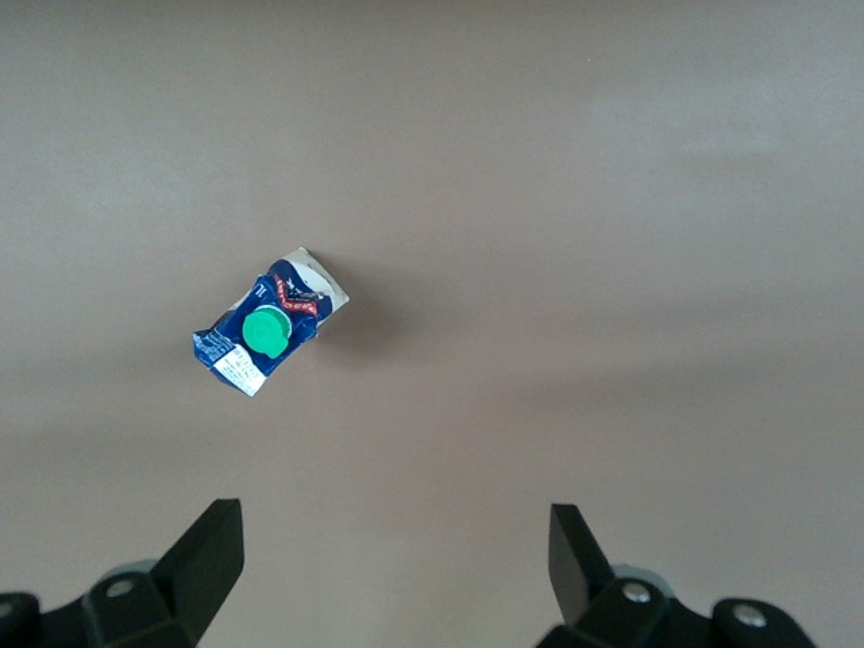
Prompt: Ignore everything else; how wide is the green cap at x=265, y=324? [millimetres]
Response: 34 millimetres

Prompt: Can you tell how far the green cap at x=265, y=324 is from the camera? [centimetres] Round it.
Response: 37 centimetres

